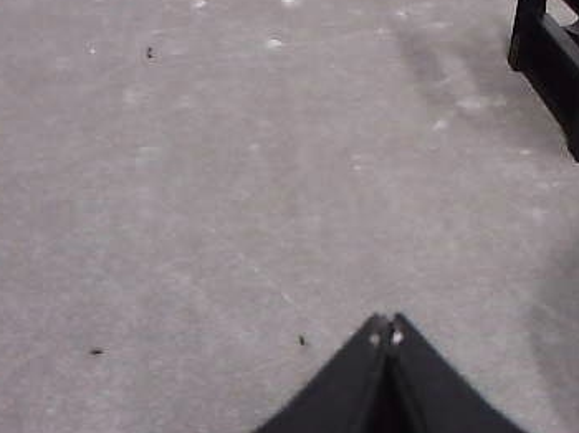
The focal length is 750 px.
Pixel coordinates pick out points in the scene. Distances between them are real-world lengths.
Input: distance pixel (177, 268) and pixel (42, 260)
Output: Around 53 millimetres, point to point.
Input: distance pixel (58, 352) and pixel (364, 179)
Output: Around 156 millimetres, point to point.
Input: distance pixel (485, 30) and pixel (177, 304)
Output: Around 313 millimetres, point to point.
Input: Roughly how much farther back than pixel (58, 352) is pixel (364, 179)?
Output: I'd say 82 millimetres.
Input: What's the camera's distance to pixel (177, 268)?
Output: It's roughly 311 millimetres from the lens.
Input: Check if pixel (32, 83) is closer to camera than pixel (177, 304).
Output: No.
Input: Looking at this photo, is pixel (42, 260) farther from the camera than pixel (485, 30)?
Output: No.
